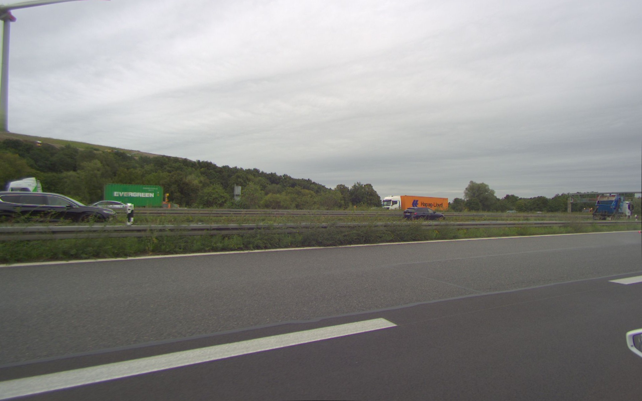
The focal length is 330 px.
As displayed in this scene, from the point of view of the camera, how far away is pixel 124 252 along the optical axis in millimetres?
8351

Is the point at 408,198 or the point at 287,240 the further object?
the point at 408,198

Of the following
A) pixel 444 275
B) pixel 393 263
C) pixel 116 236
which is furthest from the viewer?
pixel 116 236

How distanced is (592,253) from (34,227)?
16.2 m

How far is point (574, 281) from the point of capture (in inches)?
267

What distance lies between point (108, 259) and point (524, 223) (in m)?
20.1

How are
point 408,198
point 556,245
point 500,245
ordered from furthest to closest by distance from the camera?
point 408,198 > point 556,245 > point 500,245

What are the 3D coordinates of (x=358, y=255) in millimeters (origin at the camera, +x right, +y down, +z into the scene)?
(1004, 1423, 9284)

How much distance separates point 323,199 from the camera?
3528 centimetres

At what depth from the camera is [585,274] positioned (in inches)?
300

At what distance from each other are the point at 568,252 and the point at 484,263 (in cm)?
482

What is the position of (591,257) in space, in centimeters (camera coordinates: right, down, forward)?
(819, 161, 1007)

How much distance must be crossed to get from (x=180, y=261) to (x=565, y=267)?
951 cm

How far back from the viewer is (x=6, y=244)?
7468 millimetres

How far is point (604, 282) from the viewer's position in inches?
264

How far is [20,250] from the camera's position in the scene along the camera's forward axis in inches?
296

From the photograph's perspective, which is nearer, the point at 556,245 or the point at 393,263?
the point at 393,263

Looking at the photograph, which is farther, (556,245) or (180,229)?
(556,245)

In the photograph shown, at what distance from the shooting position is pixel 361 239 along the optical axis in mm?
12472

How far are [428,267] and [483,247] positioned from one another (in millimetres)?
5292

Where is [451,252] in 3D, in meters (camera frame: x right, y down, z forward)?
(3.98, 1.48, 10.21)

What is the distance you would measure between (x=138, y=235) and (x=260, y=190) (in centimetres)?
2191

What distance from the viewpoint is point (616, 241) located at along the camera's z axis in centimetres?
1523
